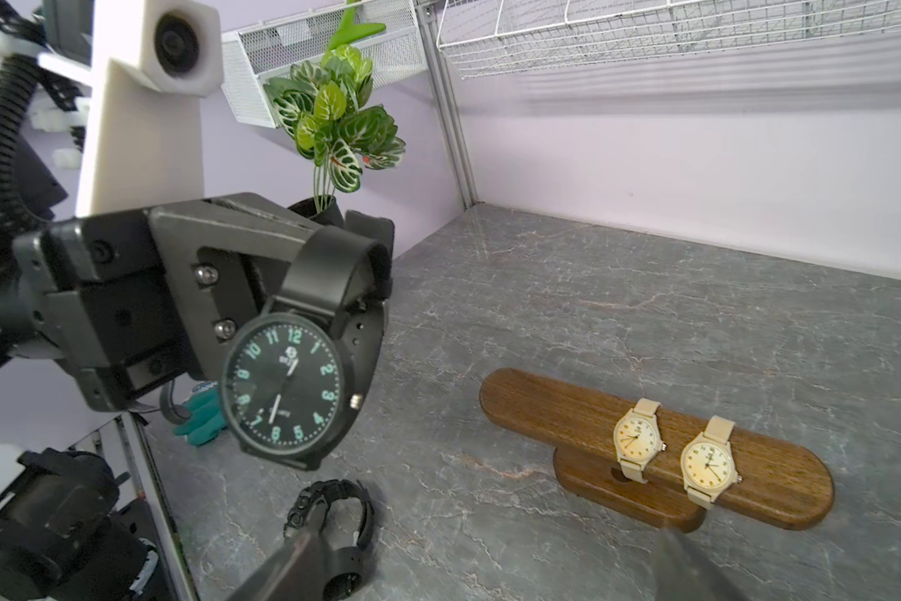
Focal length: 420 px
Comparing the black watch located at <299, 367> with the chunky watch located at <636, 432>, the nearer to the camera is the black watch.
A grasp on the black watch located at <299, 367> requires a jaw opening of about 4.0 cm.
